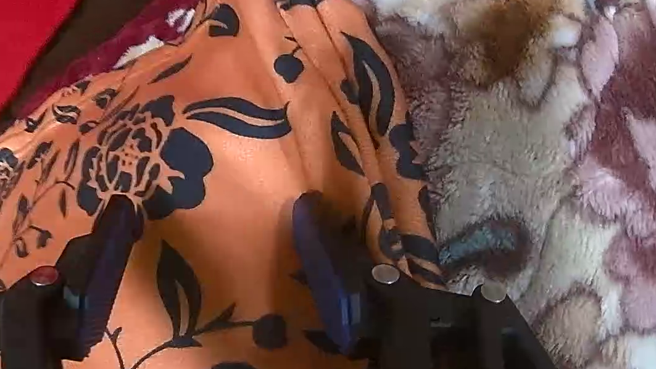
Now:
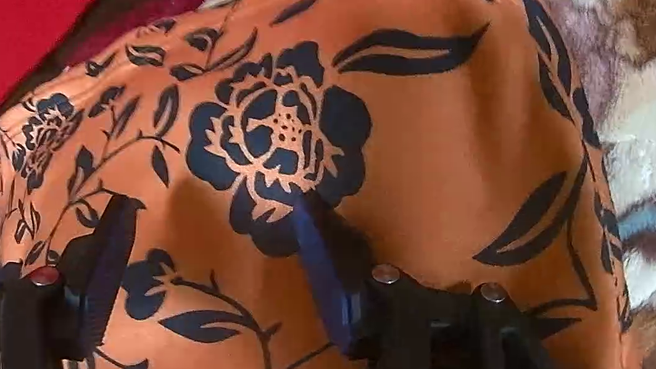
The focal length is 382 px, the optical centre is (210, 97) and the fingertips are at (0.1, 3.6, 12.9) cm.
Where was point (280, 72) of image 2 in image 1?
[139, 115]
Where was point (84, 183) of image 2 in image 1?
[22, 223]
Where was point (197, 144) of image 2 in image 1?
[84, 181]
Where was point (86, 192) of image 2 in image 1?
[22, 230]
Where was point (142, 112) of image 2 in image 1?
[59, 162]
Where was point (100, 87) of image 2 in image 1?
[35, 142]
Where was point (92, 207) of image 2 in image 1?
[25, 242]
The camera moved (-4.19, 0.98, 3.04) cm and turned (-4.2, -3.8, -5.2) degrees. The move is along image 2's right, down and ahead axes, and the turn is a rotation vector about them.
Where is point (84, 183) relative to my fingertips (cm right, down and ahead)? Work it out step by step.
In image 1: (22, 223)
Lens distortion: too large to triangulate
Depth ≈ 18.3 cm
Right of the camera ≈ -6.4 cm
Down from the camera ≈ 4.4 cm
From the fingertips = (right, down, depth) - fingertips = (-6.4, 4.4, 18.3) - (0.1, 3.6, 12.9) = (-6.5, 0.8, 5.4) cm
Between the fingers? no
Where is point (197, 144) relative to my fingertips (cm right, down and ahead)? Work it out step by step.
In image 1: (84, 181)
Lens distortion: too large to triangulate
Depth ≈ 15.0 cm
Right of the camera = (x - centre x) · depth / focal length = (197 - 210) · 15.0 / 382 = -0.5 cm
Down from the camera = (y - centre y) · depth / focal length = (144 - 97) · 15.0 / 382 = 1.8 cm
From the fingertips = (right, down, depth) - fingertips = (-0.5, 1.8, 15.0) - (0.1, 3.6, 12.9) = (-0.6, -1.8, 2.1) cm
Between the fingers? no
